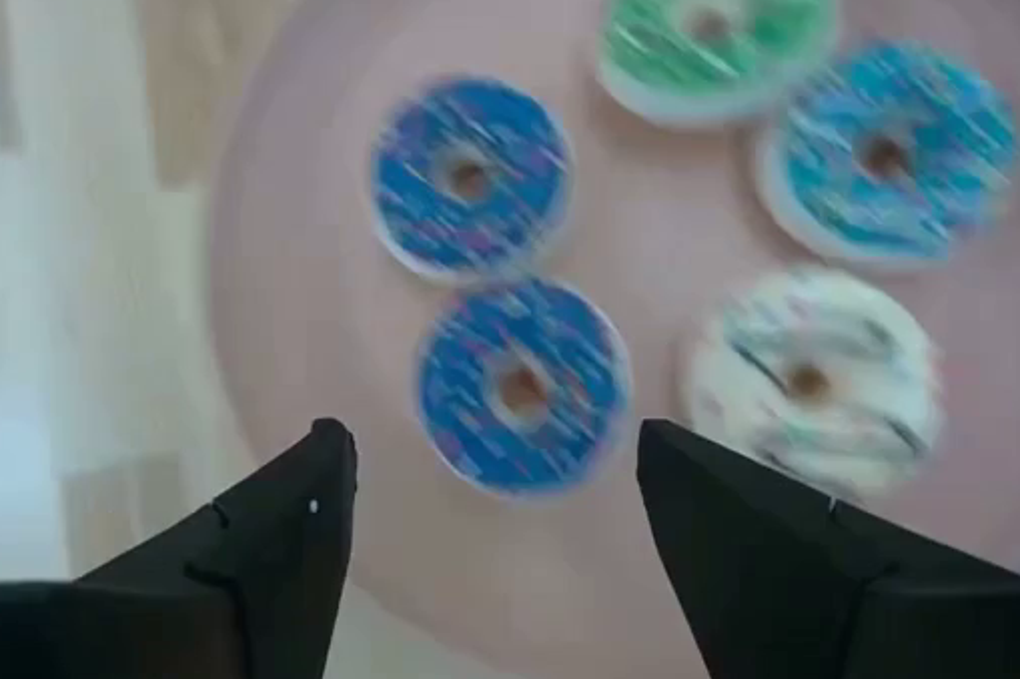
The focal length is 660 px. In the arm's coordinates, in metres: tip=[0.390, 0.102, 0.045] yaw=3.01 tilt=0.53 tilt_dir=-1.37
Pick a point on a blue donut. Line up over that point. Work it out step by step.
Blue donut: pixel (524, 385)
Spot straight below the gripper: (517, 438)
Offset right in the image ≈ 0.002 m
Offset up in the image ≈ 0.011 m
Image right, in the arm's axes = (cos(yaw), sin(yaw)) = (cos(3.01), sin(3.01)) = (-0.991, 0.131)
Image up, in the arm's axes = (-sin(yaw), cos(yaw)) = (-0.131, -0.991)
Move = offset right × image right + offset up × image up = 0.002 × (-0.991, 0.131) + 0.011 × (-0.131, -0.991) = (-0.003, -0.011) m
Goal = tip + move = (0.390, 0.102) + (-0.003, -0.011) = (0.387, 0.091) m
Distance to move = √((-0.003)² + (-0.011)²) = 0.011 m
Already lined up (within 0.02 m)? 0.011 < 0.02, so yes
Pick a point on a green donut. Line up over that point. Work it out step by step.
Green donut: pixel (716, 37)
Spot straight below the gripper: (517, 438)
Offset right in the image ≈ 0.043 m
Offset up in the image ≈ 0.081 m
Image right, in the arm's axes = (cos(yaw), sin(yaw)) = (cos(3.01), sin(3.01)) = (-0.991, 0.131)
Image up, in the arm's axes = (-sin(yaw), cos(yaw)) = (-0.131, -0.991)
Move = offset right × image right + offset up × image up = 0.043 × (-0.991, 0.131) + 0.081 × (-0.131, -0.991) = (-0.053, -0.075) m
Goal = tip + move = (0.390, 0.102) + (-0.053, -0.075) = (0.337, 0.027) m
Distance to move = √((-0.053)² + (-0.075)²) = 0.092 m
Already lined up (within 0.02 m)? 0.092 ≥ 0.02, so no
